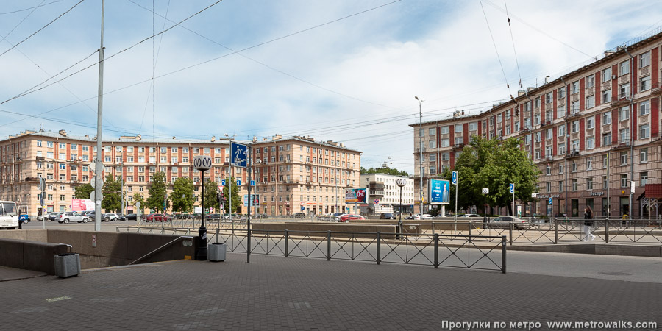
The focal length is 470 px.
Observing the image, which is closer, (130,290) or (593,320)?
(593,320)

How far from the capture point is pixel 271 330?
6203 mm

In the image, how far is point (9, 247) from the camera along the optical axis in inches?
534

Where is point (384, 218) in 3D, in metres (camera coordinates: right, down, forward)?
(7.14, 7.05, 62.72)

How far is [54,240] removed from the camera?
22547 millimetres

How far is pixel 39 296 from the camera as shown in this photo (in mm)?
8703

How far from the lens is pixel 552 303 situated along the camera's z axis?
8.09m

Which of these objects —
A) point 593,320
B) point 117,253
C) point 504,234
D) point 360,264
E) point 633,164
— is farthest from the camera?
point 633,164

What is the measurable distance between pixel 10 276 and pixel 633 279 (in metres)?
15.1

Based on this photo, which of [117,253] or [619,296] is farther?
[117,253]

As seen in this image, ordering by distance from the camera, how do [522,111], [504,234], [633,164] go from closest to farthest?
[504,234]
[633,164]
[522,111]

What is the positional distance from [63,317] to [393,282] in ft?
21.0

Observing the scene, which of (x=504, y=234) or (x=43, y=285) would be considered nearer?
(x=43, y=285)

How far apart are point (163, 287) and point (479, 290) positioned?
6398 mm

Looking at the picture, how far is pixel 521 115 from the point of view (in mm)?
69812

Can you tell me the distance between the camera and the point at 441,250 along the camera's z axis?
1459cm

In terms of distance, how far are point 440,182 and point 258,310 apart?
30.8m

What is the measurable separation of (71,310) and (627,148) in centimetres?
5548

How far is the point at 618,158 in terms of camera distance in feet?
168

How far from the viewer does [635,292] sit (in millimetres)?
9141

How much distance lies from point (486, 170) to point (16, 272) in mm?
50559

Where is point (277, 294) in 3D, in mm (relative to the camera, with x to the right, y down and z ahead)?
(-1001, 2424, 8789)

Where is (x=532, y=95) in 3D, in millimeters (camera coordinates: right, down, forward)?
(28713, -10026, 66812)
